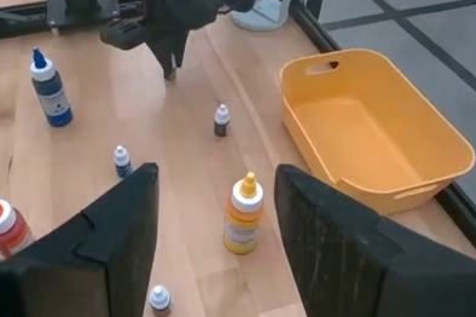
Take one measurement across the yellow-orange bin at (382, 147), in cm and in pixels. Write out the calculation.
Actual span: about 21.8 cm
Edges: (295, 59), (429, 198)
Span in the image = sqrt((429 - 295)^2 + (198 - 59)^2) = 193 px
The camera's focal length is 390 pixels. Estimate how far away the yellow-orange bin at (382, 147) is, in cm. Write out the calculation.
Depth = focal length * actual span / span in the image = 390 * 21.8 / 193 = 44.1 cm
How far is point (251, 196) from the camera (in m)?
0.34
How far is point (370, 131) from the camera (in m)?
0.51
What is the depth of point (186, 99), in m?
0.57
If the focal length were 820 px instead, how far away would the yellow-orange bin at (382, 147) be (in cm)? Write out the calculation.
Depth = focal length * actual span / span in the image = 820 * 21.8 / 193 = 92.6 cm
